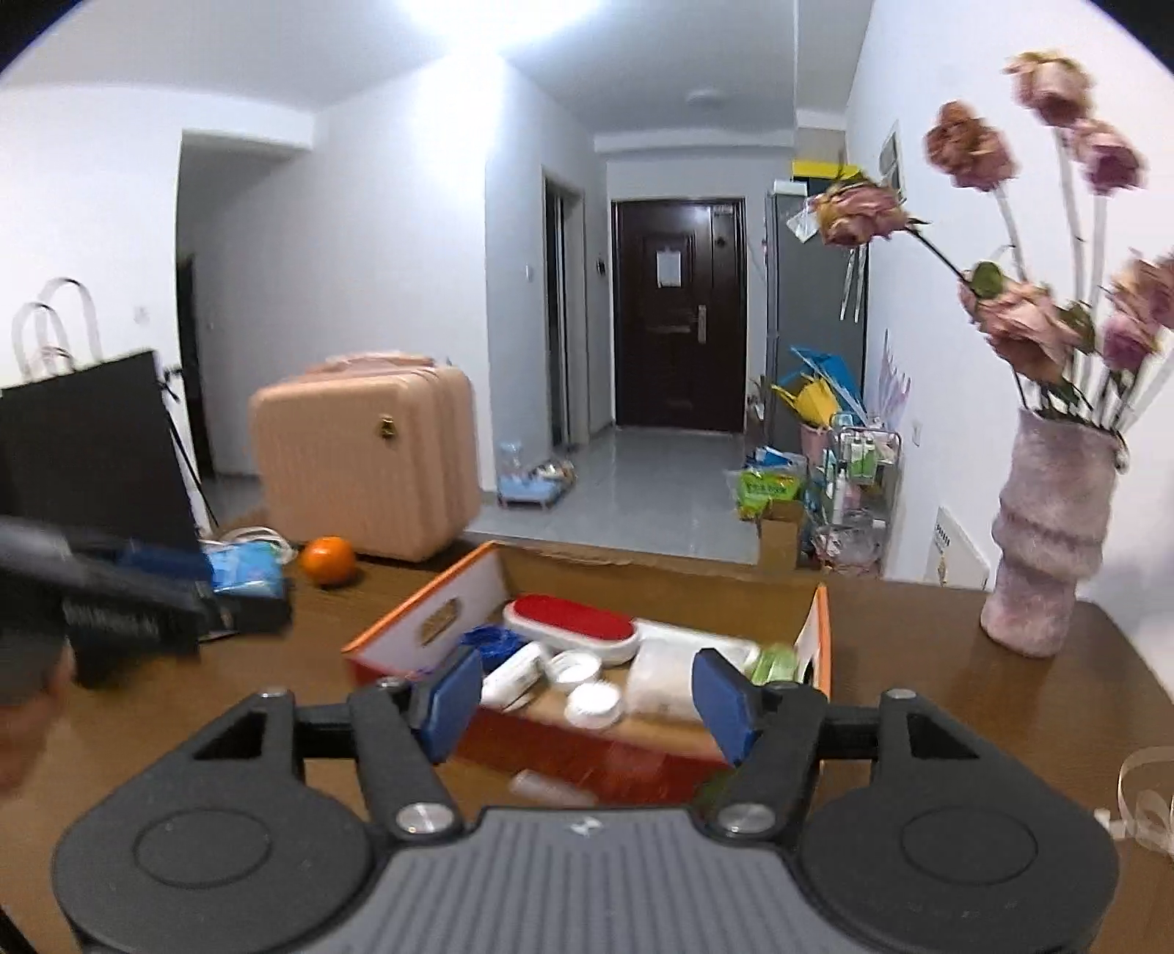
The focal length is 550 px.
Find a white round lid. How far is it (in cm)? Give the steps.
Location: (596, 704)
Endpoints: (566, 705), (621, 705)
Span in pixels = 621 - 566 = 55 px
Real span ≈ 4.2 cm
Distance = focal length * real span / span in pixels = 550 * 4.2 / 55 = 42.0 cm
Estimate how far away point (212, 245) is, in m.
3.107
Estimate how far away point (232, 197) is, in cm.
290.1
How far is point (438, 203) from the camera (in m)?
2.554
